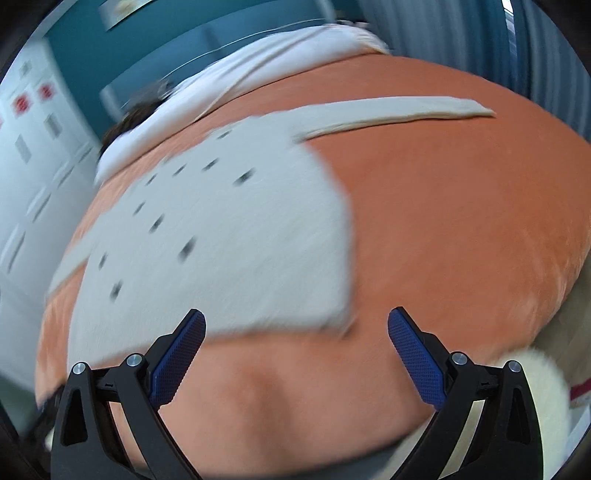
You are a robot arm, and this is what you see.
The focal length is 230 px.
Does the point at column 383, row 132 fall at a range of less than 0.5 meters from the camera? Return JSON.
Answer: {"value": true}
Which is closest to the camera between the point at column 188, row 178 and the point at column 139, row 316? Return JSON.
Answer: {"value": "point at column 139, row 316"}
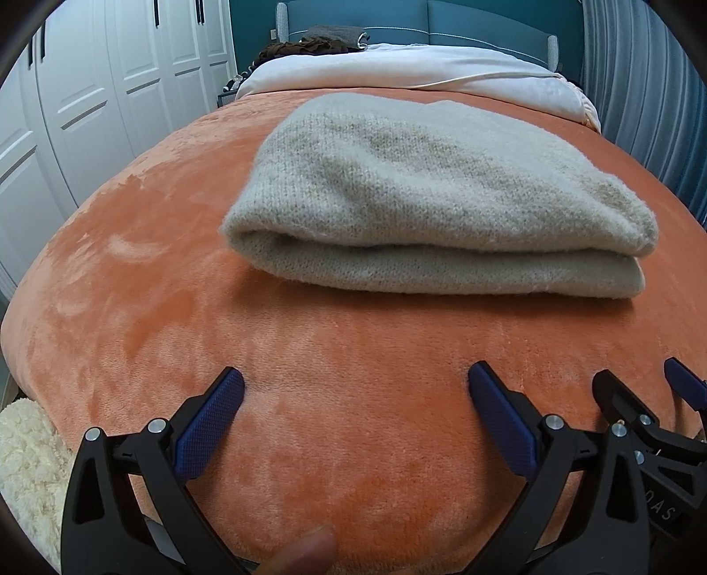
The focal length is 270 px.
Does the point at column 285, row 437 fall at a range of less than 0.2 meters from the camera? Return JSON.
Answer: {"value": true}
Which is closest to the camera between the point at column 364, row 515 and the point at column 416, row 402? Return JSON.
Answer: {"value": "point at column 364, row 515"}
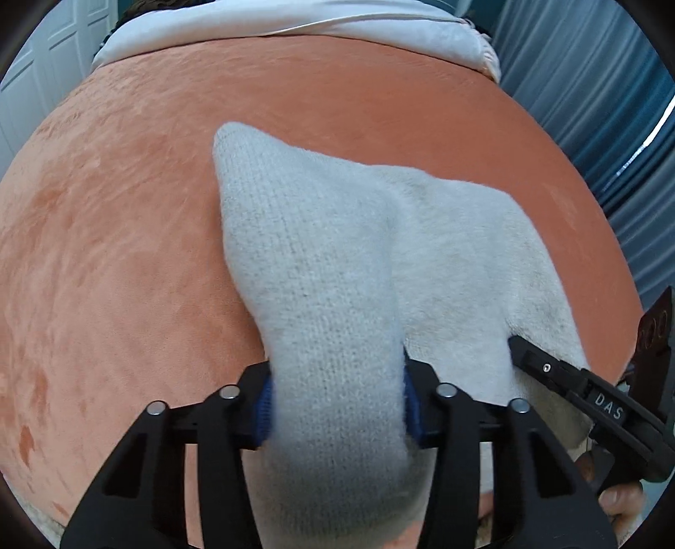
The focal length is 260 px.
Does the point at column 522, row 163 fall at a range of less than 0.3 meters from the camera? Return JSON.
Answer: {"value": false}
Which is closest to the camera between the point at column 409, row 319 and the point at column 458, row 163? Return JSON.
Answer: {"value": "point at column 409, row 319"}
